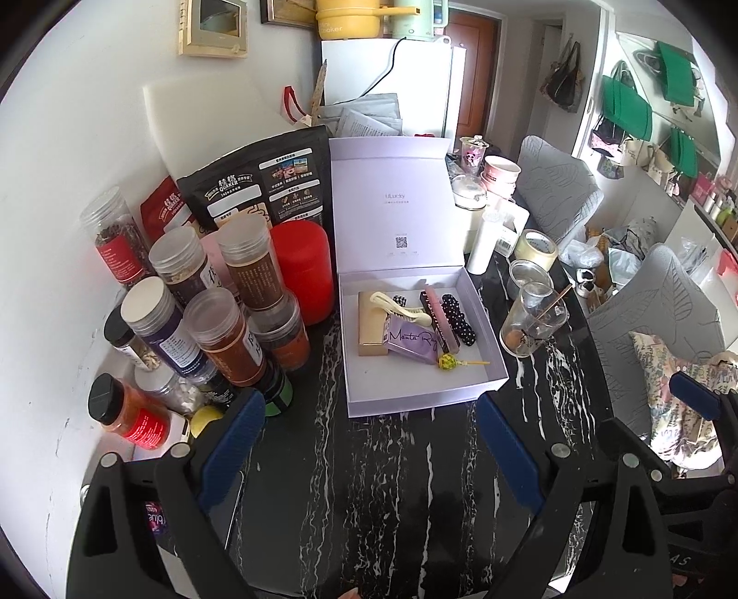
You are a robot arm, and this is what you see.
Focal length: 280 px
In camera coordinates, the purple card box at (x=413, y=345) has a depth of 406 millimetres.
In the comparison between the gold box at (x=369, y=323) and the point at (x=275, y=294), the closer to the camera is the point at (x=275, y=294).
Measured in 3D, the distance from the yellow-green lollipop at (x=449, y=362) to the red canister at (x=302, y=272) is 244 millimetres.
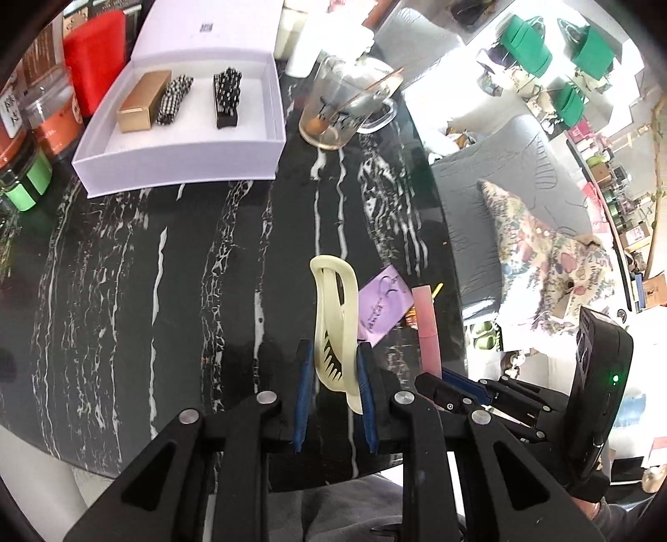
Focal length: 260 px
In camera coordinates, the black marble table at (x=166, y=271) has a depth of 195 millimetres.
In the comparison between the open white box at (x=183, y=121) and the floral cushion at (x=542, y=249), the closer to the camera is the open white box.
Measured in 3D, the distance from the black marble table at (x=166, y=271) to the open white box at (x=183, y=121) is 199 millimetres.
